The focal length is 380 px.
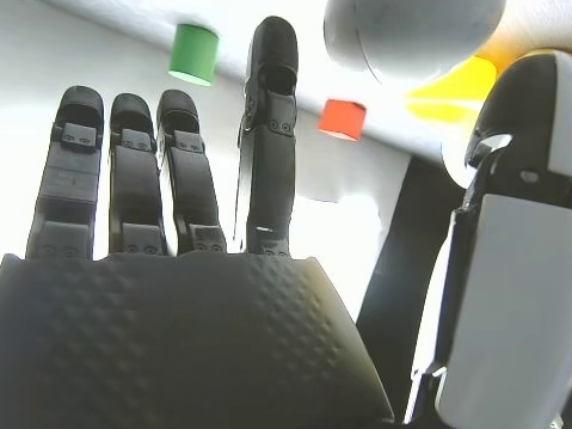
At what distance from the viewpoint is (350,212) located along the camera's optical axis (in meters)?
0.63

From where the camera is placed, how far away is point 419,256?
74.3 cm

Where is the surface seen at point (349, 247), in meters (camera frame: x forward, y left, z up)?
(0.653, -0.107, -0.057)

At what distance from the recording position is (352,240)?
0.65m

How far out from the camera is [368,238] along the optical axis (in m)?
0.68

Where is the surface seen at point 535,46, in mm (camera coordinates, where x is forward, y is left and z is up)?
(202, -131, 88)

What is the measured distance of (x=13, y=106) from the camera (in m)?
0.33

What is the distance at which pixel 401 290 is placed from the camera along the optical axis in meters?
0.74

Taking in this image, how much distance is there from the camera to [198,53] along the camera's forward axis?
29.8 cm

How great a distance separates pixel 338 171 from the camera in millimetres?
591

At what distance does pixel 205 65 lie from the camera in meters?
0.30
